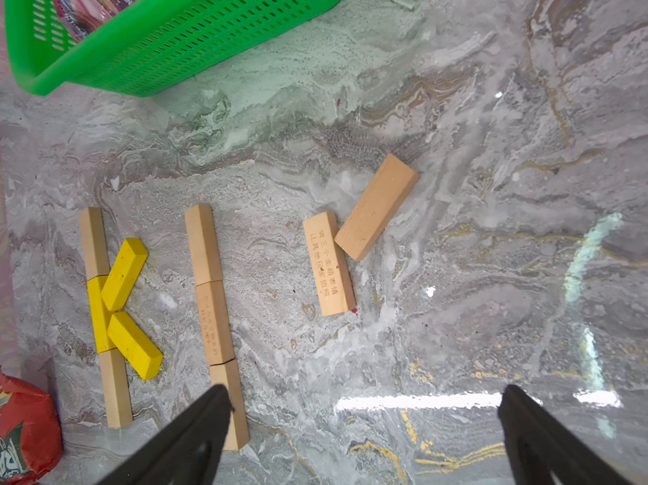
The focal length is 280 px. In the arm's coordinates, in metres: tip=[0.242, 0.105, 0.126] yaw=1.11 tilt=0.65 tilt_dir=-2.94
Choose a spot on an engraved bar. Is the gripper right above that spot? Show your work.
Engraved bar: at (328, 263)
Where the gripper would land: (430, 325)
Error right in the picture ≈ -0.075 m
Error up in the picture ≈ 0.040 m
Picture right, in the arm's axes = (cos(yaw), sin(yaw)) = (cos(1.11), sin(1.11)) = (0.445, 0.896)
Picture up, in the arm's axes = (-sin(yaw), cos(yaw)) = (-0.896, 0.445)
Move = error right * picture right + error up * picture up = -0.075 * (0.445, 0.896) + 0.040 * (-0.896, 0.445) = (-0.069, -0.049) m
Goal = tip + move = (0.242, 0.105) + (-0.069, -0.049) = (0.173, 0.056) m
Distance to move = sqrt((-0.069)^2 + (-0.049)^2) = 0.085 m
Lined up (within 0.02 m)? 0.085 >= 0.02, so no
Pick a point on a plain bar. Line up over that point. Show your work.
Plain bar: at (376, 207)
Where the gripper would land: (430, 325)
Error right in the picture ≈ -0.035 m
Error up in the picture ≈ 0.079 m
Picture right, in the arm's axes = (cos(yaw), sin(yaw)) = (cos(1.11), sin(1.11)) = (0.445, 0.896)
Picture up, in the arm's axes = (-sin(yaw), cos(yaw)) = (-0.896, 0.445)
Move = error right * picture right + error up * picture up = -0.035 * (0.445, 0.896) + 0.079 * (-0.896, 0.445) = (-0.086, 0.004) m
Goal = tip + move = (0.242, 0.105) + (-0.086, 0.004) = (0.156, 0.109) m
Distance to move = sqrt((-0.086)^2 + 0.004^2) = 0.086 m
Lined up already (within 0.02 m)? 0.086 >= 0.02, so no
